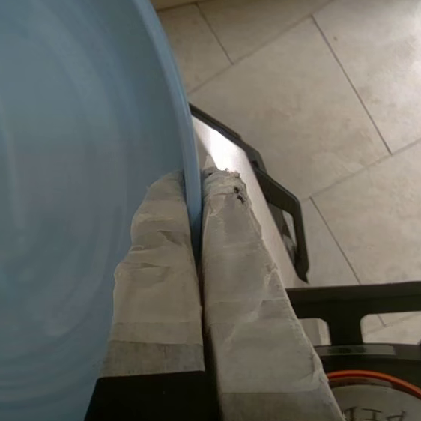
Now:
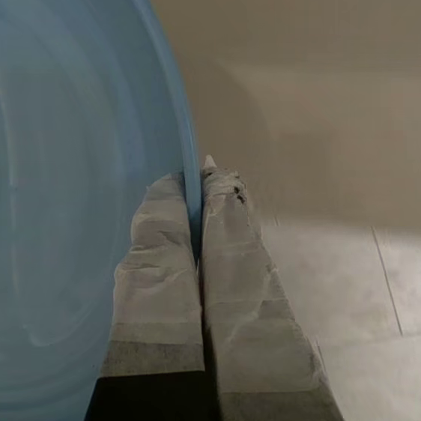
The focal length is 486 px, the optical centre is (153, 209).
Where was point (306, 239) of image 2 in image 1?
[266, 83]
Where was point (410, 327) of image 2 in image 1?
[398, 144]
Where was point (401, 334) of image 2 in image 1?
[391, 153]
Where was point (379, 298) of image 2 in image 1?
[358, 122]
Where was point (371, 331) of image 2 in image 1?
[358, 160]
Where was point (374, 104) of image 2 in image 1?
out of view
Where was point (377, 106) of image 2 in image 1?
out of view
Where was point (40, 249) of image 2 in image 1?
out of view
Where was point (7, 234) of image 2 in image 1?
out of view
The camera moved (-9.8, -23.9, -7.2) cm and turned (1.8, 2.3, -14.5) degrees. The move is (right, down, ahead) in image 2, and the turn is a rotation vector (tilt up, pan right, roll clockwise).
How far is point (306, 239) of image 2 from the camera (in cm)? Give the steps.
Match in image 1: (266, 83)
Lens distortion: small
Corrected for the turn = (266, 83) rotated by (-1.8, -2.3, 14.5) degrees = (271, 129)
Disparity in y = 129 - 239 = -110 px
Pixels from centre = 129 - 209 = -80 px
Depth = (focal length * move down - pixels from centre * move ahead) / disparity = (486 * (-23.9) - (-80) * (-7.2)) / (-110) = (-11615.4 - 576) / (-110) = -12191.4 / (-110) = 110.8 cm
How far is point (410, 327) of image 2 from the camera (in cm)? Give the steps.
Match in image 1: (398, 144)
Lens distortion: small
Corrected for the turn = (398, 144) rotated by (-1.8, -2.3, 14.5) degrees = (380, 220)
Disparity in y = 220 - 327 = -107 px
Pixels from centre = 220 - 209 = 11 px
Depth = (focal length * move down - pixels from centre * move ahead) / disparity = (486 * (-23.9) - 11 * (-7.2)) / (-107) = (-11615.4 - (-79.2)) / (-107) = -11536.2 / (-107) = 107.8 cm
